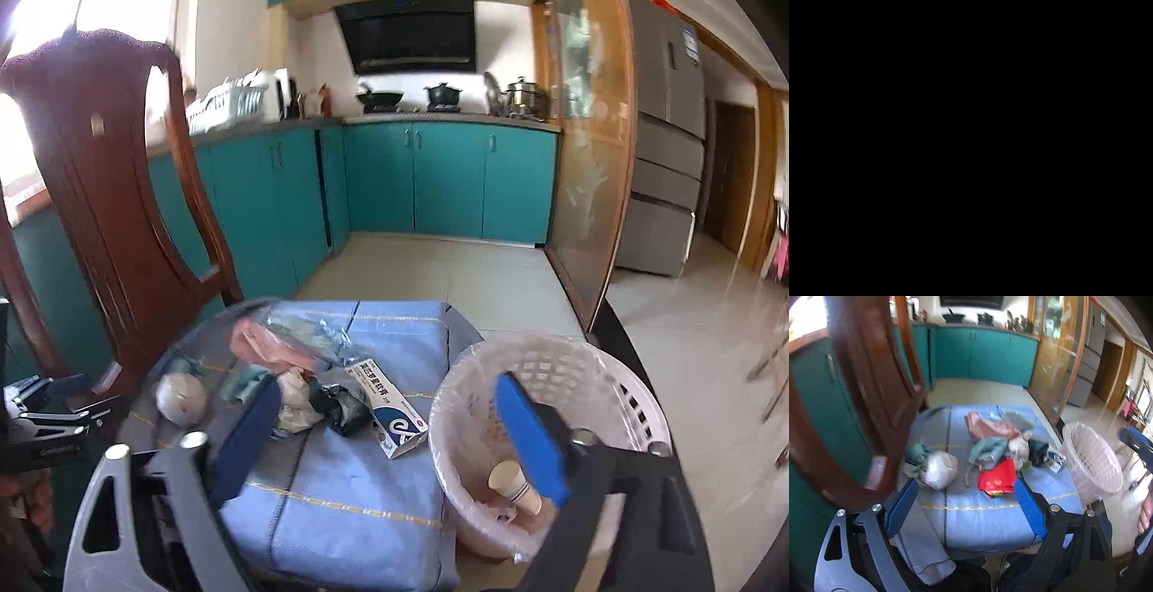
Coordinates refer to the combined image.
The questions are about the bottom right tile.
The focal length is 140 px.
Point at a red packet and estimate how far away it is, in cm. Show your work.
Pixel: (997, 478)
Opposite edges: (978, 483), (1016, 473)
Apparent span = sqrt((1016 - 978)**2 + (483 - 473)**2) = 39 px
Physical span ~ 6.6 cm
Distance = focal length * physical span / apparent span = 140 * 6.6 / 39 = 23.7 cm
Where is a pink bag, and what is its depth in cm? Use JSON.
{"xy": [987, 428], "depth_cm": 27.1}
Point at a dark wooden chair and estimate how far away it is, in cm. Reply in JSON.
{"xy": [864, 398], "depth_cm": 13.7}
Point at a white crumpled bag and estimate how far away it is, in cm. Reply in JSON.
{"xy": [939, 469], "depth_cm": 20.7}
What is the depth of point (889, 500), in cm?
7.5
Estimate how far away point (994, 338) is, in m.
1.29
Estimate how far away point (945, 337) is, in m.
1.30
